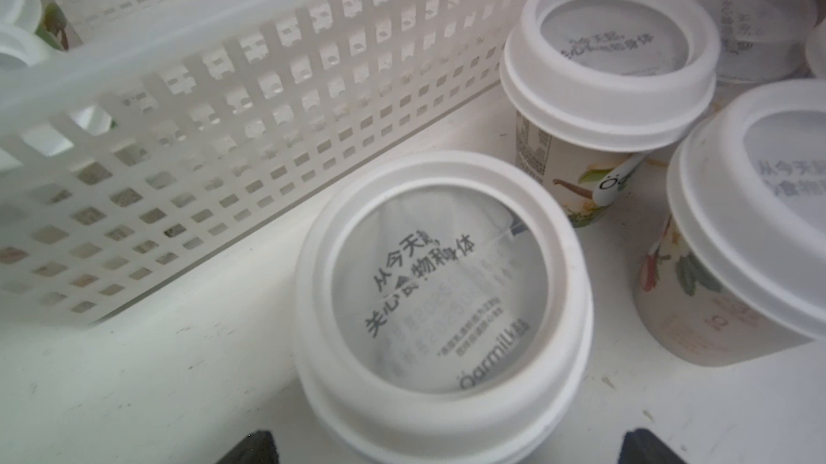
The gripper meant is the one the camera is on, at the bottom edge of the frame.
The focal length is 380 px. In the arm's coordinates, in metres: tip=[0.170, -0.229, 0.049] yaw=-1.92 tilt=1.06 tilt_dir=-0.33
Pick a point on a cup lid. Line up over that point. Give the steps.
Cup lid: at (613, 45)
Going straight down, the gripper lands at: (449, 447)
Error right in the picture: about 0.060 m
Error up in the picture: about 0.119 m
Picture right, in the arm's axes = (cos(yaw), sin(yaw)) = (cos(-1.92), sin(-1.92)) = (-0.342, -0.940)
Picture up, in the arm's axes = (-sin(yaw), cos(yaw)) = (0.940, -0.342)
Move = error right * picture right + error up * picture up = 0.060 * (-0.342, -0.940) + 0.119 * (0.940, -0.342) = (0.091, -0.097) m
Goal = tip + move = (0.170, -0.229) + (0.091, -0.097) = (0.261, -0.326) m
Distance to move = sqrt(0.091^2 + (-0.097)^2) = 0.133 m
Lined up before moving (within 0.02 m)? 0.133 >= 0.02, so no
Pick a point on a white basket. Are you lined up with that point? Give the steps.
White basket: at (258, 89)
Going straight down, the gripper lands at: (449, 447)
Error right in the picture: about -0.060 m
Error up in the picture: about 0.091 m
Picture right, in the arm's axes = (cos(yaw), sin(yaw)) = (cos(-1.92), sin(-1.92)) = (-0.342, -0.940)
Picture up, in the arm's axes = (-sin(yaw), cos(yaw)) = (0.940, -0.342)
Move = error right * picture right + error up * picture up = -0.060 * (-0.342, -0.940) + 0.091 * (0.940, -0.342) = (0.106, 0.025) m
Goal = tip + move = (0.170, -0.229) + (0.106, 0.025) = (0.276, -0.204) m
Distance to move = sqrt(0.106^2 + 0.025^2) = 0.109 m
Lined up (within 0.02 m)? 0.109 >= 0.02, so no
